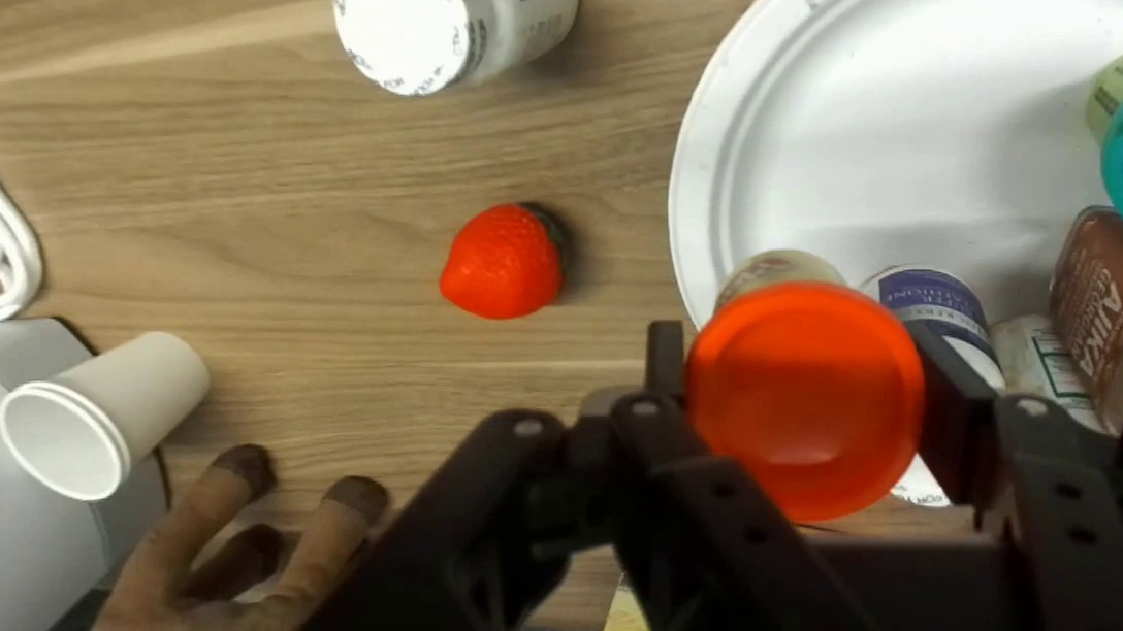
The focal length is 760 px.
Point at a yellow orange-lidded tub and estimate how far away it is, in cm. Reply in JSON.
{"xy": [806, 420], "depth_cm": 15.2}
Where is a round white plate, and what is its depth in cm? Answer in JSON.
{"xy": [889, 96], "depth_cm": 25.6}
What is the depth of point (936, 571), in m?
0.09
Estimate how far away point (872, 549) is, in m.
0.10
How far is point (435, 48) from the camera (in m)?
0.20
